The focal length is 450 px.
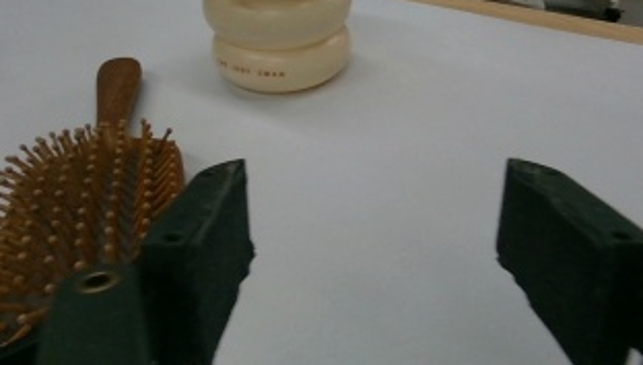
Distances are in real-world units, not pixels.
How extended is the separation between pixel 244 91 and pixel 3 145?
0.153 meters

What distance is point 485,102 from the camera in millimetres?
296

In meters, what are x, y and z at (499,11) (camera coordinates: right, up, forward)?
(0.190, 0.182, 0.461)

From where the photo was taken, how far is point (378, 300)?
0.189m

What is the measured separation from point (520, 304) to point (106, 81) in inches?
11.17

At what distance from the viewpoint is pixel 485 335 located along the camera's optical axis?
174 mm

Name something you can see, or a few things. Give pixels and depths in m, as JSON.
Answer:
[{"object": "brush", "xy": [66, 215], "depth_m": 0.190}, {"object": "cup", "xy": [275, 3], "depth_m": 0.270}]

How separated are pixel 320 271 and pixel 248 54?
16.1cm

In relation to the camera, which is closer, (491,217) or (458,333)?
(458,333)

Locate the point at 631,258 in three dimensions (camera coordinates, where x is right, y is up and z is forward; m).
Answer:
(0.047, -0.011, 0.066)

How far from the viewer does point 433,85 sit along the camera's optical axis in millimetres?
314

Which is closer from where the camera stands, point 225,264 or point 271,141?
point 225,264

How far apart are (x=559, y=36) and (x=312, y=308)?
1.064ft

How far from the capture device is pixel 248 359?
0.173 meters

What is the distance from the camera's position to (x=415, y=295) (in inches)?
7.44

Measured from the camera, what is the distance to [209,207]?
0.082 m

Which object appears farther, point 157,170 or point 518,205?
point 157,170

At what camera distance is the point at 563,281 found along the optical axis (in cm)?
7.7
